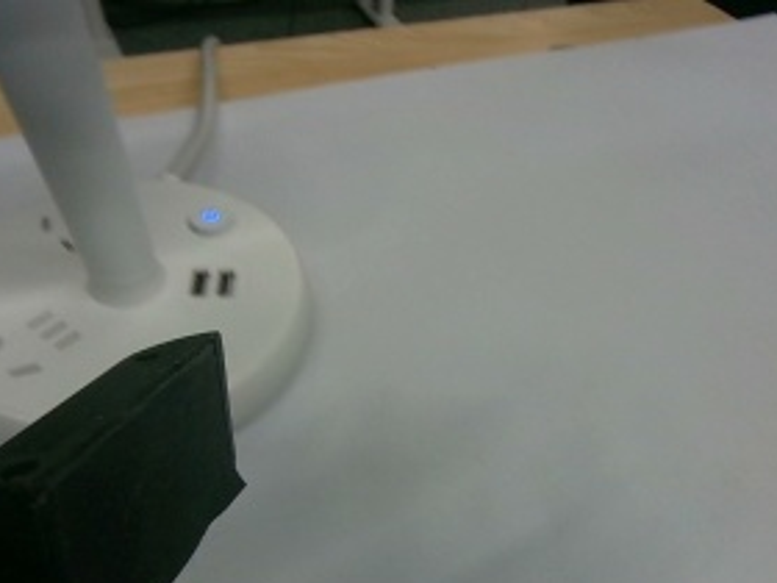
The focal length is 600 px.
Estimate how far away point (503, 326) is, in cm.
26.2
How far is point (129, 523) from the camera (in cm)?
6.4
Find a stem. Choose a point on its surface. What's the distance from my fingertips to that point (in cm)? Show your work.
Where the fingertips would meet: at (520, 373), depth: about 11.4 cm
Stem: at (73, 154), depth: about 15.5 cm
Forward = object depth - fingertip depth = 15.5 - 11.4 = 4.1 cm
Right of the fingertips: about -11.2 cm
Down from the fingertips: about -5.4 cm
Distance = sqrt(forward^2 + right^2 + down^2) = sqrt(4.1^2 + (-11.2)^2 + (-5.4)^2) = 13.1 cm
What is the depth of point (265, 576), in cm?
18.1
